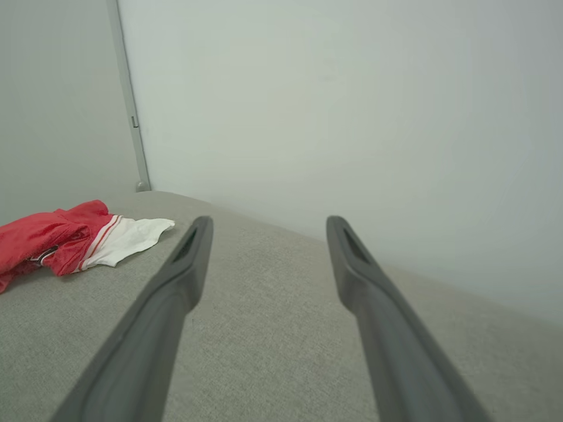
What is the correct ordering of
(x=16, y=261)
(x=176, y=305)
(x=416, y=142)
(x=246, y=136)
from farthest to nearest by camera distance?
(x=246, y=136) → (x=416, y=142) → (x=16, y=261) → (x=176, y=305)

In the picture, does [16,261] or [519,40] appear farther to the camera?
[519,40]

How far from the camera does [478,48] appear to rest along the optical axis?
431 mm

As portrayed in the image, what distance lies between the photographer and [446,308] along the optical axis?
365mm

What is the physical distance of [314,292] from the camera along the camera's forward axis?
368 mm

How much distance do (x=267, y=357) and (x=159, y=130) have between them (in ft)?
2.64

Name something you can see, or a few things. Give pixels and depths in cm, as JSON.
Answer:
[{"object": "garment", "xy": [9, 252], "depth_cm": 33.4}]

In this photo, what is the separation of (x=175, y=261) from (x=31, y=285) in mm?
404

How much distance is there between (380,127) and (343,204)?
0.579 feet

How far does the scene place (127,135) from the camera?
896 millimetres

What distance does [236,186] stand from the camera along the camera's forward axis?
2.577 feet

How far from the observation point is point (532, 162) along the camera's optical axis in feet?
1.46

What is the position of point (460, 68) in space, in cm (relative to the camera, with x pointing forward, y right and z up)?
(45.1, 28.0, 22.4)

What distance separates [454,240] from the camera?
0.55 metres

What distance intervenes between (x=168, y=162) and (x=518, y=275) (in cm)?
91.7

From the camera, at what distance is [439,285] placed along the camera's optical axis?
418 mm

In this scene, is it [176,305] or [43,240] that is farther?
[43,240]

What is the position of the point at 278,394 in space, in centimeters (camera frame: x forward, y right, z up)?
(24.8, -0.3, -16.0)
